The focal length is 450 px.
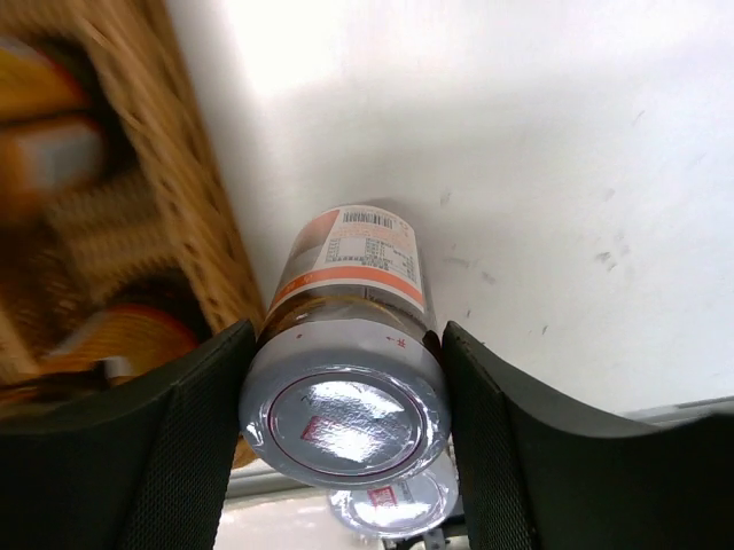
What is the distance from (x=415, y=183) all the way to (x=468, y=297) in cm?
7.7

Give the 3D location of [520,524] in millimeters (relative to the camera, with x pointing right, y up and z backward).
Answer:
(26, -41, -75)

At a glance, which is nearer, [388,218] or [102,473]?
[102,473]

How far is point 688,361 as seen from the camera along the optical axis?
29.5 centimetres

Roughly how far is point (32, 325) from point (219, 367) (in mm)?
156

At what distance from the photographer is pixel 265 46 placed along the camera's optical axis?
20.3 cm

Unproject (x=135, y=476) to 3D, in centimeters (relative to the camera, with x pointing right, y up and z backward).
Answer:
(-3.8, -3.2, -7.3)

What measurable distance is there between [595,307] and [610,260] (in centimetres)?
3.2

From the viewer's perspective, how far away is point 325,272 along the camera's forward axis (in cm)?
14.4

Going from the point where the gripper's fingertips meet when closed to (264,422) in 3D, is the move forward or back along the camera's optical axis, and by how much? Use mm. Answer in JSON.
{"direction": "back", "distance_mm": 31}

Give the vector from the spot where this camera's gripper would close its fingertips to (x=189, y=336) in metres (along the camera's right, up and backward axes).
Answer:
(-0.078, -0.009, -0.062)

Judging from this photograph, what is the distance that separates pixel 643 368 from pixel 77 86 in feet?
1.133

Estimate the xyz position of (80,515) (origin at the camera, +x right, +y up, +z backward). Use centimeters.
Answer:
(-4.0, -3.3, -6.2)

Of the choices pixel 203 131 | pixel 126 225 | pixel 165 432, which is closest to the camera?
pixel 165 432

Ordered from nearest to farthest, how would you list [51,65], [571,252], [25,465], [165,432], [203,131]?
[25,465] → [165,432] → [51,65] → [203,131] → [571,252]

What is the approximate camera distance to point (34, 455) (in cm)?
5.1

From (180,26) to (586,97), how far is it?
0.192 m

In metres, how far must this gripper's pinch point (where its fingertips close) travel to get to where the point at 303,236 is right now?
0.053

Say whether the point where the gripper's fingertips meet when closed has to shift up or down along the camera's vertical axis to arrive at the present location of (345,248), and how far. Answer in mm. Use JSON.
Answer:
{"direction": "up", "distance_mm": 28}

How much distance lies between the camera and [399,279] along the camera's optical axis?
0.482ft

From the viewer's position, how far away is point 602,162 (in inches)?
9.11

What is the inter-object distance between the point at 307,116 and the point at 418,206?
0.238 ft

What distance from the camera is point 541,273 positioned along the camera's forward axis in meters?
0.261

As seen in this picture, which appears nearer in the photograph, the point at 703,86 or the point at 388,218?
the point at 388,218

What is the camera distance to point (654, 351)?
0.290 m

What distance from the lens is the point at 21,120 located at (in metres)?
0.131
